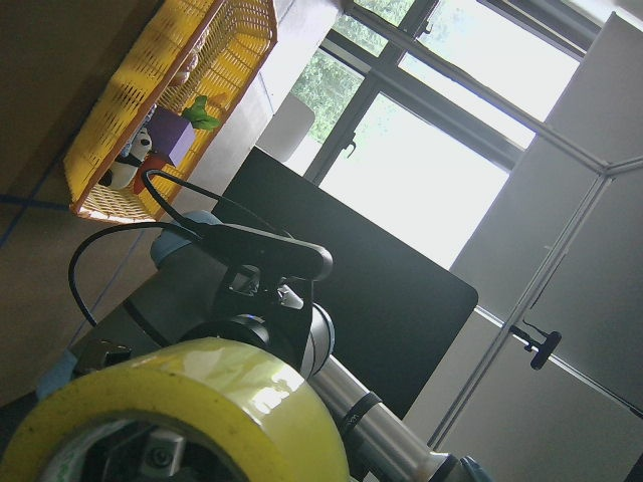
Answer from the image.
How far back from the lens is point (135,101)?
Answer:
54.1 centimetres
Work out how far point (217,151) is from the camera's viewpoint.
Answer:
108.5 centimetres
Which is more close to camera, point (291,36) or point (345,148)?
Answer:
point (291,36)
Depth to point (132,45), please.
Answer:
55.9 centimetres
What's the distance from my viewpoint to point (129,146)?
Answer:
57.4 centimetres
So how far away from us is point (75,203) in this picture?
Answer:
52.3 centimetres
